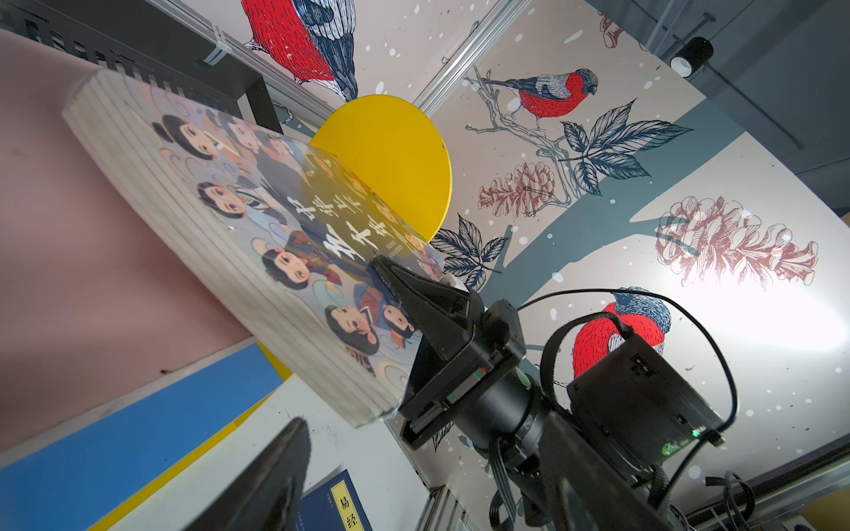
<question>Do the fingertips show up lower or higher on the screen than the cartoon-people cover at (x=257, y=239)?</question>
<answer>lower</answer>
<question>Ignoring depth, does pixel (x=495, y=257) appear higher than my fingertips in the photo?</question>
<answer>yes</answer>
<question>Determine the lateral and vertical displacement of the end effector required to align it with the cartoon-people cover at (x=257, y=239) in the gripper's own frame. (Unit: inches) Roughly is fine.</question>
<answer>3 to the left; 1 up</answer>
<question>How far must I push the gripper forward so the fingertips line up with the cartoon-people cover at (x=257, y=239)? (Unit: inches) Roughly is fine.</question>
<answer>2</answer>
